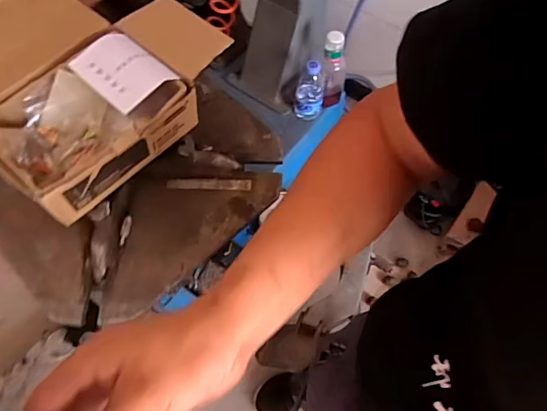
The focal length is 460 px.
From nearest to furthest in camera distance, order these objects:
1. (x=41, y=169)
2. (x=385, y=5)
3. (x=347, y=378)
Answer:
(x=347, y=378) → (x=41, y=169) → (x=385, y=5)

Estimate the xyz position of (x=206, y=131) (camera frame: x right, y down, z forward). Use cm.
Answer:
(-13.1, -14.5, 90.6)

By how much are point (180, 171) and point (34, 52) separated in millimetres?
323

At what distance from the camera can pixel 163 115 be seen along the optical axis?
28.67 inches

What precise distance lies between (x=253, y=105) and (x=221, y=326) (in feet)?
3.237

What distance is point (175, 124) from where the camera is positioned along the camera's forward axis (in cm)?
76.1

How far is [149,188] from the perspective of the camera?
2.797 feet

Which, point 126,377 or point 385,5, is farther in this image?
point 385,5

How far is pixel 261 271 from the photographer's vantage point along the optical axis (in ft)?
1.027

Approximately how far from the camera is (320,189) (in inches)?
13.92

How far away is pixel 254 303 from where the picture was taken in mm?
305

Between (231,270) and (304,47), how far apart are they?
0.915m

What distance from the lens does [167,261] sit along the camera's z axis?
0.781 meters

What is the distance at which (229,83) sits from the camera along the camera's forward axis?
3.998 ft

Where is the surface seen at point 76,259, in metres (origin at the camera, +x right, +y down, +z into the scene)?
(-0.325, 0.088, 0.772)

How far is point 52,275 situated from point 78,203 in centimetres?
15.3

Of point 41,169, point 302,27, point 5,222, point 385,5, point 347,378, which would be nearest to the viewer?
point 347,378

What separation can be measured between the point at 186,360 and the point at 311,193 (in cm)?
15.4

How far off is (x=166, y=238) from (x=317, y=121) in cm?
55.0

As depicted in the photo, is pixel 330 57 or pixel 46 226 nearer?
pixel 46 226

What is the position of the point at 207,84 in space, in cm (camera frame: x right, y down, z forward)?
(-13.7, -25.3, 97.0)

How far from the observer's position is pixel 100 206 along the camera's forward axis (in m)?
0.763

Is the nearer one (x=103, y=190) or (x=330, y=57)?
(x=103, y=190)
